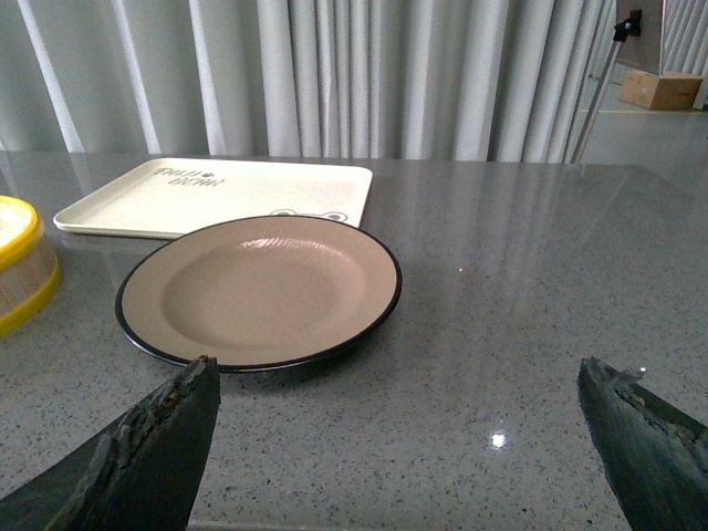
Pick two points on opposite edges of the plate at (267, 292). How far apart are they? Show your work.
Actual span ≈ 21.4 cm
Opposite edges: (116, 314), (401, 273)
Span in the image = √((401 - 116)² + (314 - 273)²) = 288 px
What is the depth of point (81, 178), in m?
0.687
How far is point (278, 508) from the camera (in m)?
0.238
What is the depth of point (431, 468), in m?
0.261
